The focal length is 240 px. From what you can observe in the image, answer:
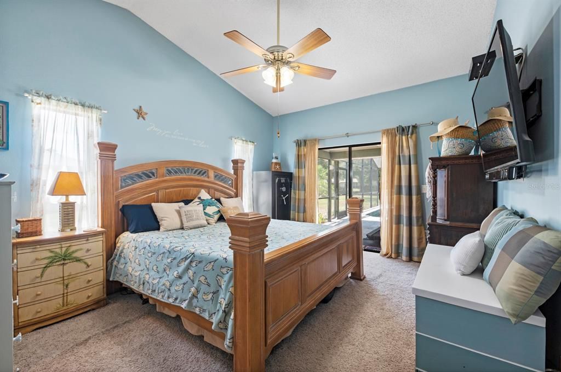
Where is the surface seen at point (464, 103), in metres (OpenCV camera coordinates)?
(2.77, -1.25, 3.56)

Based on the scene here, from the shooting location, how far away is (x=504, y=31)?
1.15 metres

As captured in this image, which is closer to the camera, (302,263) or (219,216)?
(302,263)

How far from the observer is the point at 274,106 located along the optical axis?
5191 millimetres

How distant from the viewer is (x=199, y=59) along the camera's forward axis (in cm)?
389

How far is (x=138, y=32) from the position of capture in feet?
10.5

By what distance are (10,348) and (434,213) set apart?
333cm

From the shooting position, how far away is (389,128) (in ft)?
13.6

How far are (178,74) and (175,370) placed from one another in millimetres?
3713

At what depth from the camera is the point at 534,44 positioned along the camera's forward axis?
1.32 m

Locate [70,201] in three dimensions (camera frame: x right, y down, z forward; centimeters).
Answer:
(-228, 16, 258)

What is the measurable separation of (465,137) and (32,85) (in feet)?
14.1

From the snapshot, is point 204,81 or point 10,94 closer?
point 10,94

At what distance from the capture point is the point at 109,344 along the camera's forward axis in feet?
6.16

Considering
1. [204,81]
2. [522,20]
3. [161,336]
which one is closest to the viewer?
[522,20]

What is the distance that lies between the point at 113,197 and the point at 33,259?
879 millimetres

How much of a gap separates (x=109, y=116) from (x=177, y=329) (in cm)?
255

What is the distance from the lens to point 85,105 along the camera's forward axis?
265 centimetres

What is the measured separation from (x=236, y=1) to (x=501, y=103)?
9.14ft

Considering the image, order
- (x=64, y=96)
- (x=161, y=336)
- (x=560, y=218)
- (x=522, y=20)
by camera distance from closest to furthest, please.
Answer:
(x=560, y=218) < (x=522, y=20) < (x=161, y=336) < (x=64, y=96)

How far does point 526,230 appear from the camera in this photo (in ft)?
3.46

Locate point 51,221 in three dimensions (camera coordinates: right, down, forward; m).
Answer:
(-2.38, 0.37, 2.46)

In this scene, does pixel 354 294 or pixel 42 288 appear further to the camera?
pixel 354 294
